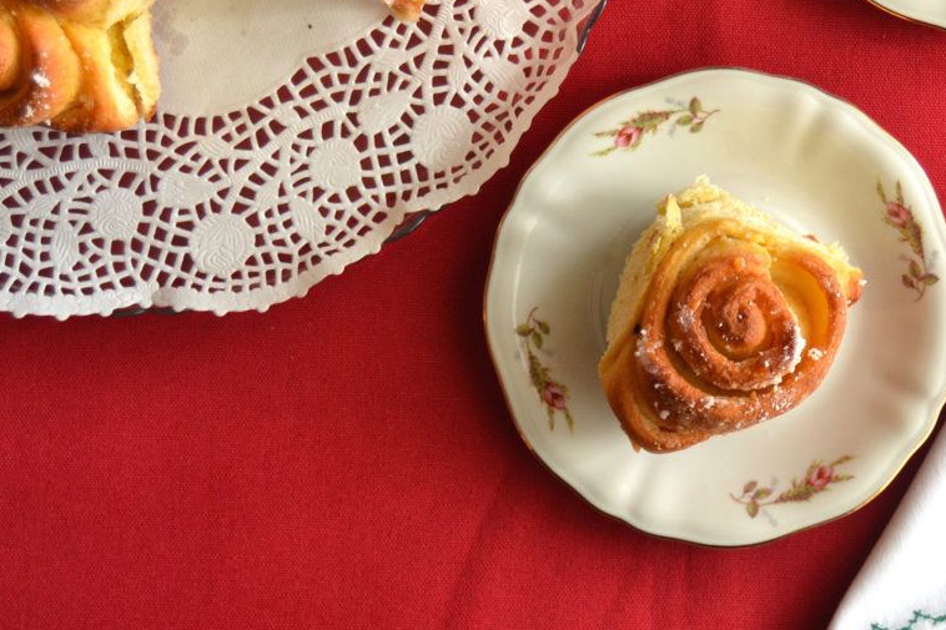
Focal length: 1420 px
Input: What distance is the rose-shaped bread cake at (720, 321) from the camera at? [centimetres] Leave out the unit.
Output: 44.1
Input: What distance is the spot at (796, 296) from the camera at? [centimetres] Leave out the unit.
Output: 45.7
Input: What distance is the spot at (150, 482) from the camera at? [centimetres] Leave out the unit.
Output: 49.3
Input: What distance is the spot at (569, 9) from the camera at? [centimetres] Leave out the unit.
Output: 46.1
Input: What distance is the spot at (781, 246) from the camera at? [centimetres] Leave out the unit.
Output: 45.1
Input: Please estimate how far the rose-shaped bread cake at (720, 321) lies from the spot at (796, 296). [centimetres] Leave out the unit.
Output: 3.2
